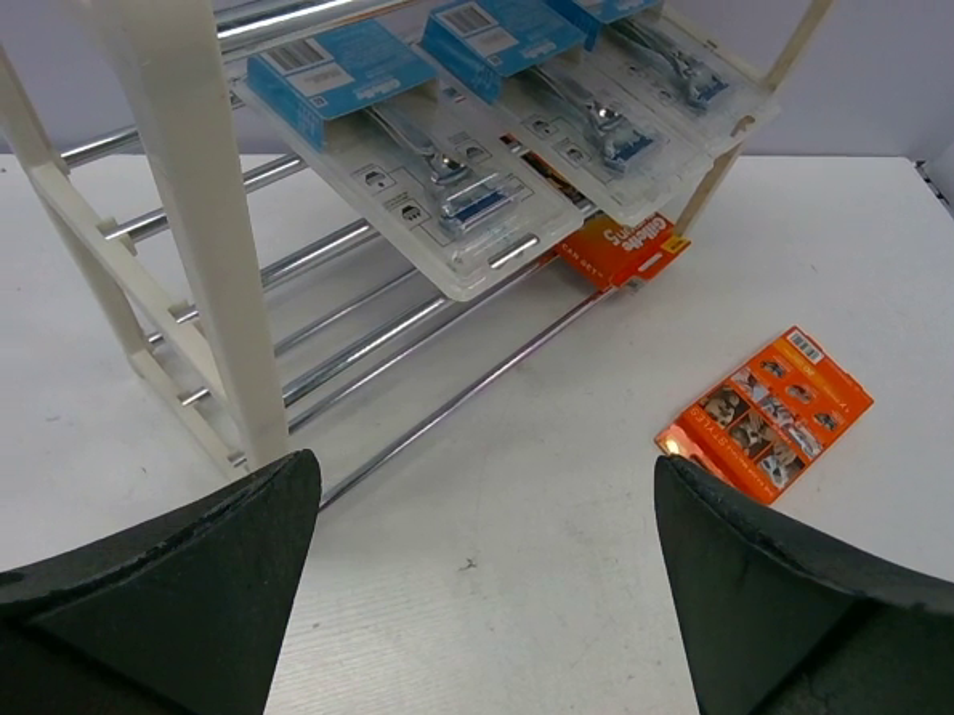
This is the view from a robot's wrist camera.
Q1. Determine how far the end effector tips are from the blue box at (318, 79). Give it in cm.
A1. 27.5 cm

